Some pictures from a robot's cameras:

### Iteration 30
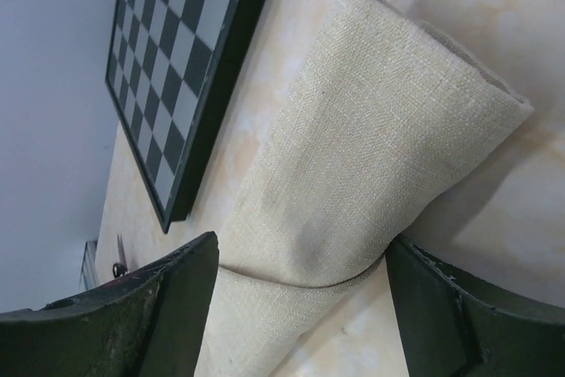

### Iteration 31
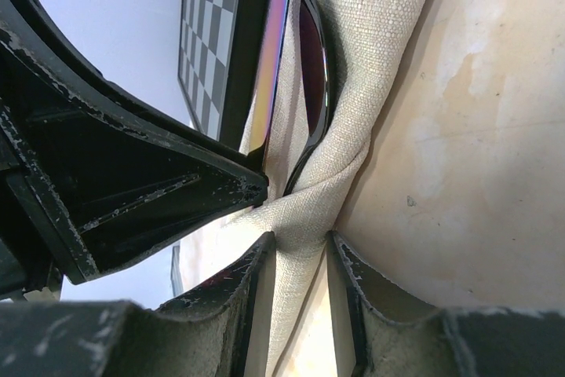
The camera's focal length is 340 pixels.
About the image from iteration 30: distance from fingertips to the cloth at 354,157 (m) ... 0.042
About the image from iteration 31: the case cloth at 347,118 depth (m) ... 0.119
